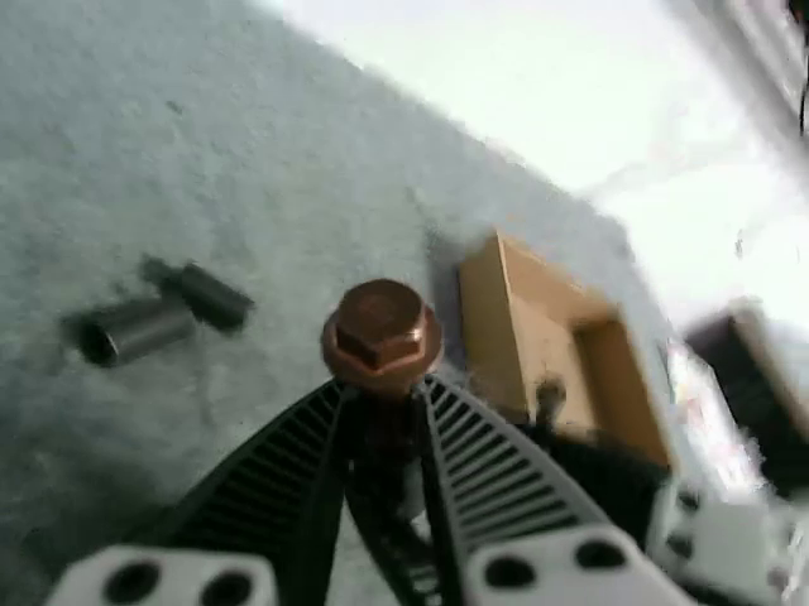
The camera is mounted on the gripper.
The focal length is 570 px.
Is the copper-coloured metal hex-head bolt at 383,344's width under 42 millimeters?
yes

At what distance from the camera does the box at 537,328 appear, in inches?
15.9 inches or so.

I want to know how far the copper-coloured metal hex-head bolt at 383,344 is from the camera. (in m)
The camera is 0.101 meters from the copper-coloured metal hex-head bolt at 383,344.

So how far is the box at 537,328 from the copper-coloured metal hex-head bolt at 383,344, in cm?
My estimate is 31.9 centimeters.

